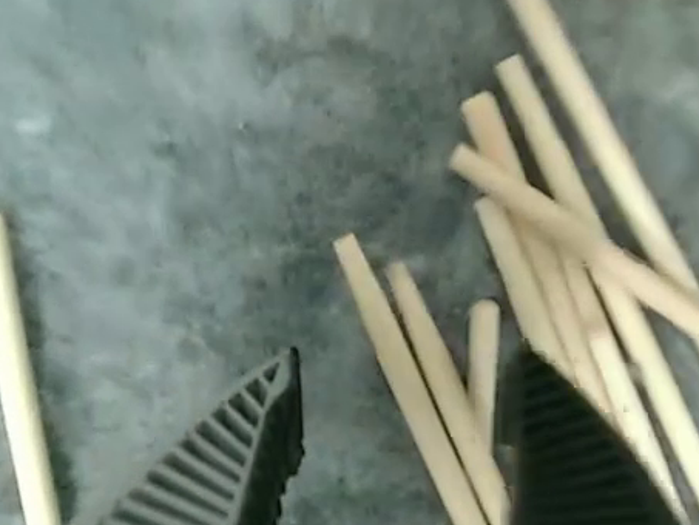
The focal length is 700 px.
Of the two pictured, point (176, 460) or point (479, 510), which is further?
point (479, 510)

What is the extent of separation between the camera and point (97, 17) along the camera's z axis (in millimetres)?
126

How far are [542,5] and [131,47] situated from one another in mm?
75

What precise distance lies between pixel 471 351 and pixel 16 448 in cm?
8.6

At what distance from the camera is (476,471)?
0.14 m

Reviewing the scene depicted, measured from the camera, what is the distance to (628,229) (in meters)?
0.14

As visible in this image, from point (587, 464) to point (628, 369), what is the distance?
0.05 m

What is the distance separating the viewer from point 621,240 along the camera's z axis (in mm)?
136

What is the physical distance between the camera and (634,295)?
13.4cm

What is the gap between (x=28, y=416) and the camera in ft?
0.42

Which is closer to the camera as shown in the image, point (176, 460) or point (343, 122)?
point (176, 460)

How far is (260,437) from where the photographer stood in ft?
0.34

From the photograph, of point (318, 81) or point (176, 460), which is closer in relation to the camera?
point (176, 460)

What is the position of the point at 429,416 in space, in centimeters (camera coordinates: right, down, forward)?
(1.6, 3.0, 13.4)

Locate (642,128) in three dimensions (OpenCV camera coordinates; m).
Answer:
(0.057, -0.026, 0.135)

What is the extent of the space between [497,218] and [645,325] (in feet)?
0.12

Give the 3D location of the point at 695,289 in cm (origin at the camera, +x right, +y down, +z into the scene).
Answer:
(6.7, 0.5, 13.4)

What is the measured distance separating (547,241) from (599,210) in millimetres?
13

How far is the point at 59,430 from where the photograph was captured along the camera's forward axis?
13.0 cm

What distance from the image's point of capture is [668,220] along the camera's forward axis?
13.6cm

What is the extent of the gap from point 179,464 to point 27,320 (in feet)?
0.16
